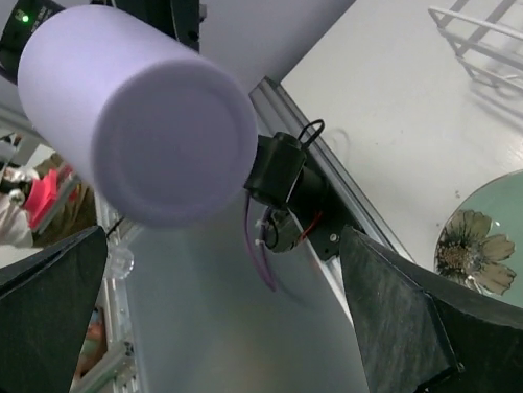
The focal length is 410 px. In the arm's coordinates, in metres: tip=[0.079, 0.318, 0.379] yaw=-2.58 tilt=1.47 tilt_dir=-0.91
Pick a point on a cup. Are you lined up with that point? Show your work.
Cup: at (144, 115)
Spot straight below the gripper: (517, 358)
Gap right in the picture ≈ 0.010 m, after correcting for the viewing angle (in raw pixels, the point is left of the landing spot)
Gap up in the picture ≈ 0.024 m
Picture right, in the arm's axes = (cos(yaw), sin(yaw)) = (cos(-2.58), sin(-2.58)) = (-0.846, -0.533)
Picture up, in the arm's axes = (-sin(yaw), cos(yaw)) = (0.533, -0.846)
Move = gap right × picture right + gap up × picture up = 0.010 × (-0.846, -0.533) + 0.024 × (0.533, -0.846) = (0.004, -0.026) m
Goal = tip + move = (0.079, 0.318) + (0.004, -0.026) = (0.083, 0.292) m
Distance to move = √(0.004² + (-0.026)²) = 0.026 m
Lined up (within 0.02 m)? 0.026 ≥ 0.02, so no
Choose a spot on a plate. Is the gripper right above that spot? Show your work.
Plate: at (504, 230)
Spot straight below the gripper: (517, 358)
Gap right in the picture ≈ 0.027 m, after correcting for the viewing angle (in raw pixels, the point is left of the landing spot)
Gap up in the picture ≈ 0.115 m
Picture right, in the arm's axes = (cos(yaw), sin(yaw)) = (cos(-2.58), sin(-2.58)) = (-0.846, -0.533)
Picture up, in the arm's axes = (-sin(yaw), cos(yaw)) = (0.533, -0.846)
Move = gap right × picture right + gap up × picture up = 0.027 × (-0.846, -0.533) + 0.115 × (0.533, -0.846) = (0.038, -0.112) m
Goal = tip + move = (0.079, 0.318) + (0.038, -0.112) = (0.117, 0.206) m
Distance to move = √(0.038² + (-0.112)²) = 0.118 m
Lined up (within 0.02 m)? 0.118 ≥ 0.02, so no
